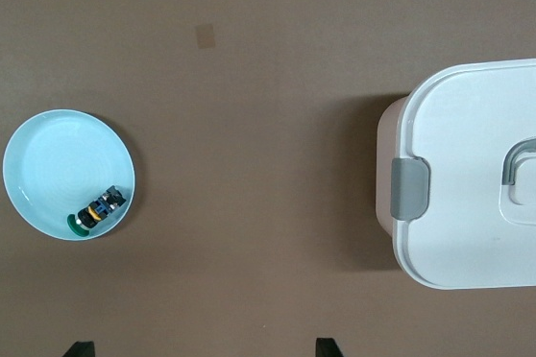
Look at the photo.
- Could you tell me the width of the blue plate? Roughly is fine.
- 18 centimeters
